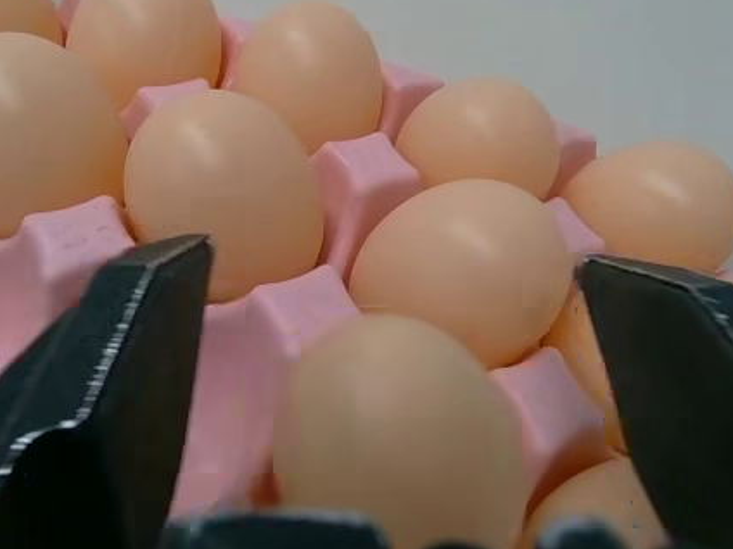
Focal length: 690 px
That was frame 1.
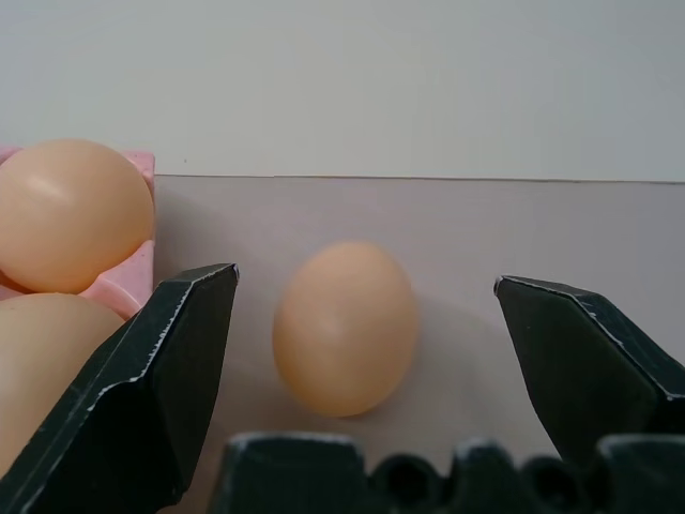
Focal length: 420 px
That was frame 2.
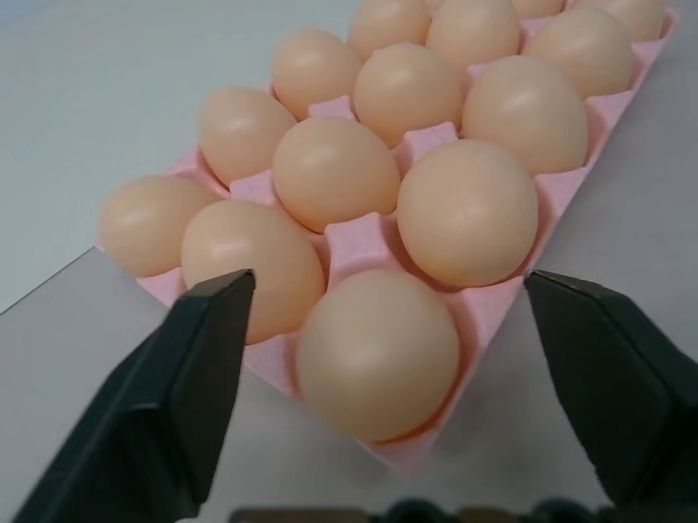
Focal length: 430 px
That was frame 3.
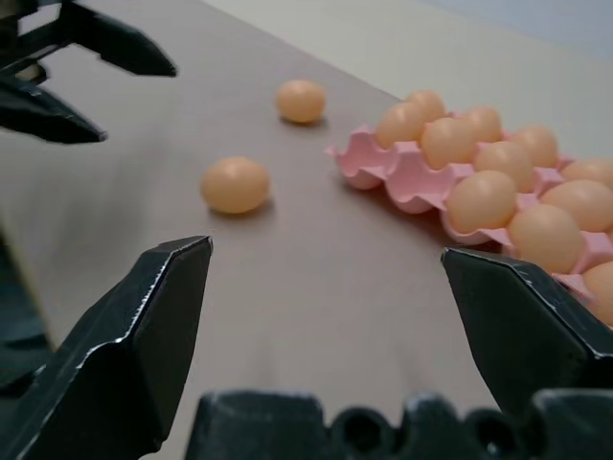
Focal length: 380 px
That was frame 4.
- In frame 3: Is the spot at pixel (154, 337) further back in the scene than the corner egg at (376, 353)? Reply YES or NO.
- NO
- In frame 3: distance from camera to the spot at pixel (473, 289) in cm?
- 11.8 centimeters or so.
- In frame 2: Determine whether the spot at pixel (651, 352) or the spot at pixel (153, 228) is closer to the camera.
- The spot at pixel (651, 352) is the nearer one.
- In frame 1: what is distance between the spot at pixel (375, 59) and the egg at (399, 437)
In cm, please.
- Somewhere around 11.4 centimeters.
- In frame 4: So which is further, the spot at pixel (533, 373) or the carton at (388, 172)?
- The farther one is the carton at (388, 172).
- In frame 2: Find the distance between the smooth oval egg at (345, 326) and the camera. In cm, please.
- I'd say 9.8 centimeters.
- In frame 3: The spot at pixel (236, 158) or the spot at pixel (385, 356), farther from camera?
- It would be the spot at pixel (236, 158).
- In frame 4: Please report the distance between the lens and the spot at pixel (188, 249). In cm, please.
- Depth: 8.3 centimeters.
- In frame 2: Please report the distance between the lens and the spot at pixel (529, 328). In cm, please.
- 8.7 centimeters from the camera.
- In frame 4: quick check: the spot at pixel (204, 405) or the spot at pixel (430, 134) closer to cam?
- The spot at pixel (204, 405) is nearer.
